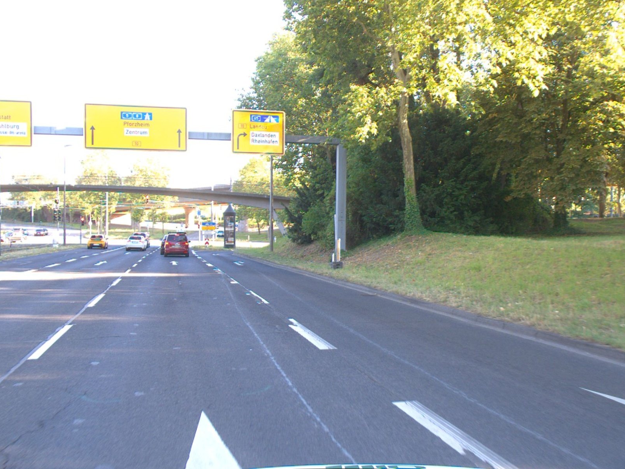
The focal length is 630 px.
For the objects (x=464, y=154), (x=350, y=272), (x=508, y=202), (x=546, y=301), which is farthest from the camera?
(x=508, y=202)

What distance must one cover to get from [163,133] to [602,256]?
66.0 feet

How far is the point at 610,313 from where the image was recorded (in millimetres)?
10472

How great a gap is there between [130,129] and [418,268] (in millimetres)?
15202

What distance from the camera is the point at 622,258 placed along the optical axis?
1527 cm

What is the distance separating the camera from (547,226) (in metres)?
34.7

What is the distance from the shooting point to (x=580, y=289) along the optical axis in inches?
494

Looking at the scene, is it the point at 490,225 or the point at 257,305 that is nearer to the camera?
the point at 257,305

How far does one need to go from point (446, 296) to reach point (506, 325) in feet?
11.5

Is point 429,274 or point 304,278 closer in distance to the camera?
point 429,274

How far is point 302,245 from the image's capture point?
4571cm

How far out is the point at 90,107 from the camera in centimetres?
2864

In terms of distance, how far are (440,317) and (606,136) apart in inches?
767

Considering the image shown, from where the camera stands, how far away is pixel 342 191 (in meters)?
30.9

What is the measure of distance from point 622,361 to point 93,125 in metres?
25.7

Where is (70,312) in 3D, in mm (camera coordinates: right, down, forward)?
(-4902, 1509, 13079)

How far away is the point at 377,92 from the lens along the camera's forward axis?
87.9 ft

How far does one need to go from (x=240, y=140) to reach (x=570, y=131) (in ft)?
48.8

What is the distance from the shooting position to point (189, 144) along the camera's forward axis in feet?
105

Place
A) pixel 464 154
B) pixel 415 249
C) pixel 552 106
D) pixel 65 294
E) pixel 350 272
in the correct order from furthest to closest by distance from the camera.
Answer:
pixel 464 154, pixel 552 106, pixel 415 249, pixel 350 272, pixel 65 294

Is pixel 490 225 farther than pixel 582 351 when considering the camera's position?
Yes

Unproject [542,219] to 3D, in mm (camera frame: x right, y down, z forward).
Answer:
(13027, -791, 35100)

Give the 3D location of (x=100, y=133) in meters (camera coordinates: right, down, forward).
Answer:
(-9.50, -4.32, 28.70)
